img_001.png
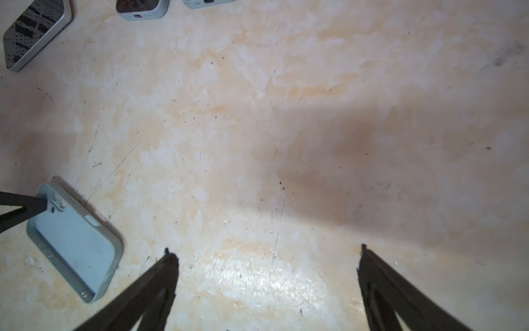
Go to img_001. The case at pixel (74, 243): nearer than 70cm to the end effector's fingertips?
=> yes
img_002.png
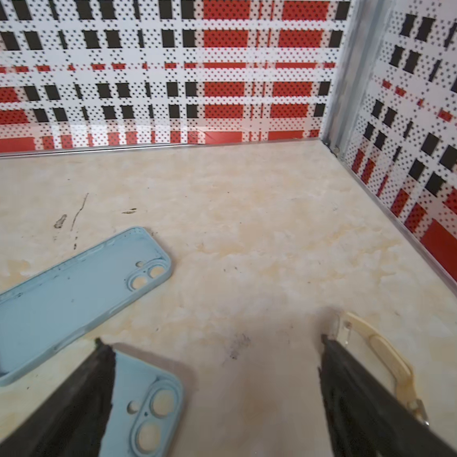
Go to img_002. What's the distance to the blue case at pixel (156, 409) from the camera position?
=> 17.6cm
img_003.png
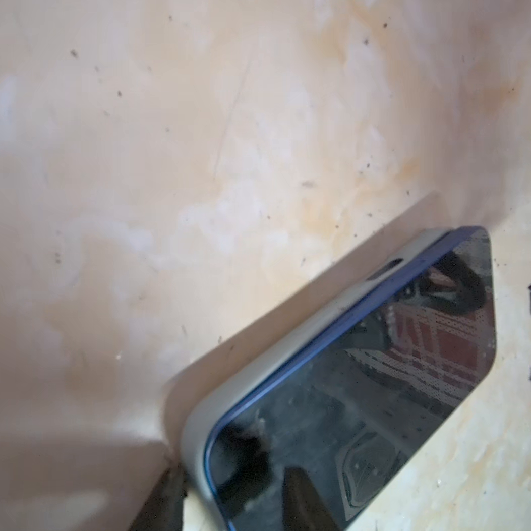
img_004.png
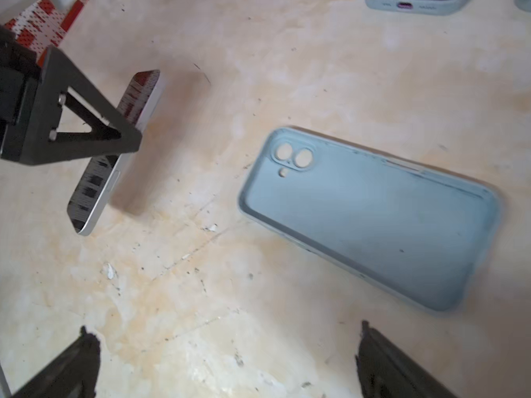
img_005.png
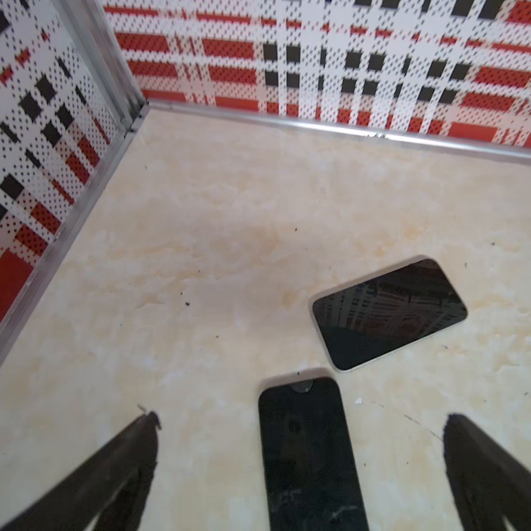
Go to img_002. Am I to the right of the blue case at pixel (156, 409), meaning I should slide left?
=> yes
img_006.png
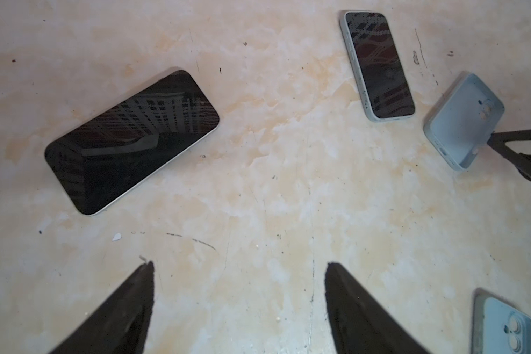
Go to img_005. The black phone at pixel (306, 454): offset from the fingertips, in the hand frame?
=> 0.6cm right, 15.1cm down and 9.0cm forward
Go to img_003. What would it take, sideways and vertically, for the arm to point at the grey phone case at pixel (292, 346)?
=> 1.9cm right and 2.7cm up
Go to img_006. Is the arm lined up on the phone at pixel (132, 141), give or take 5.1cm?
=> no
